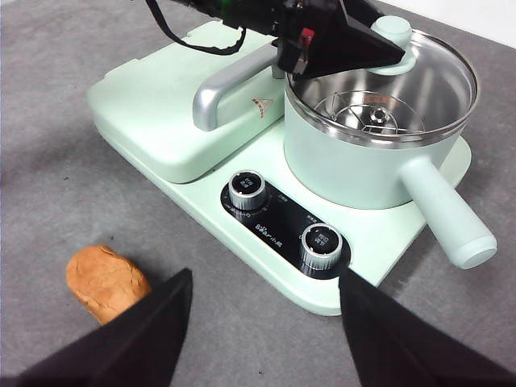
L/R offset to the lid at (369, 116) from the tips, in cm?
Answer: Right 10.2 centimetres
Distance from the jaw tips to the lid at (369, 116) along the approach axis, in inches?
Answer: 9.9 inches
